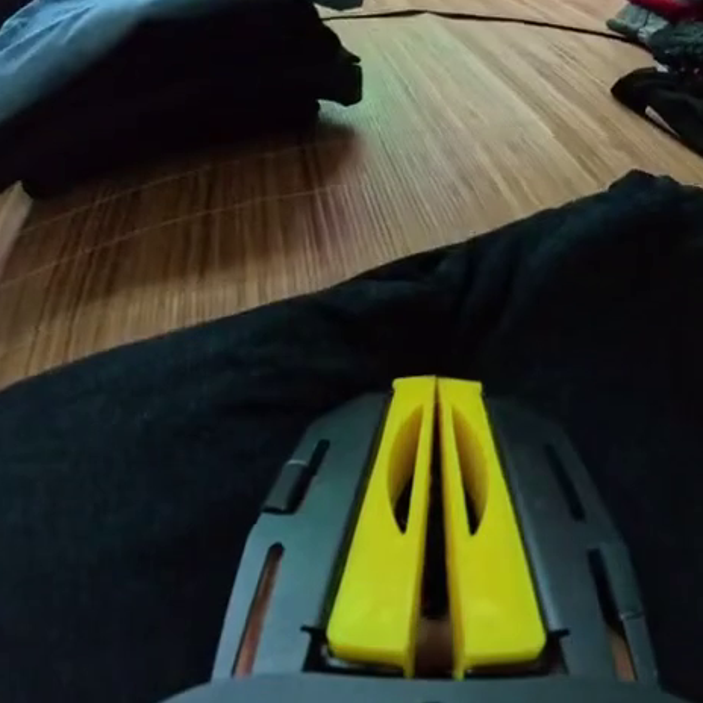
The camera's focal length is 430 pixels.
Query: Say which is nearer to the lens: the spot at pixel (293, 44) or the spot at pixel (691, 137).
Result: The spot at pixel (293, 44)
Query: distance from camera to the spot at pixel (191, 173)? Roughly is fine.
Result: 39 cm
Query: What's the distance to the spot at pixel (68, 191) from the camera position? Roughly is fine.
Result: 40 cm
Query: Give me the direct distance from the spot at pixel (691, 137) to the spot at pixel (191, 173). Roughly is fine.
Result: 59 cm
